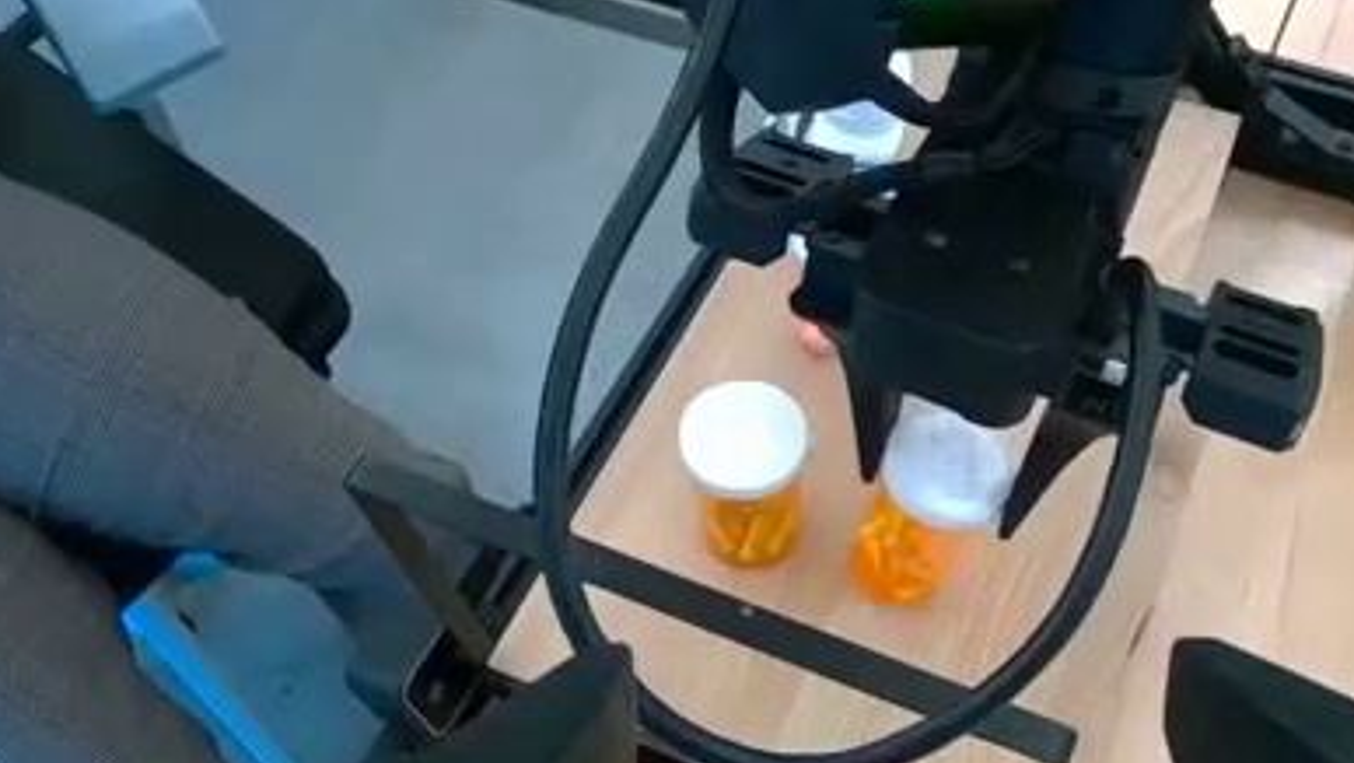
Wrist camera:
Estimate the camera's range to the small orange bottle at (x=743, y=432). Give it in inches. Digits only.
15.4
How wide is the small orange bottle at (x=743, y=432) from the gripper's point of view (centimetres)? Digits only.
3.7
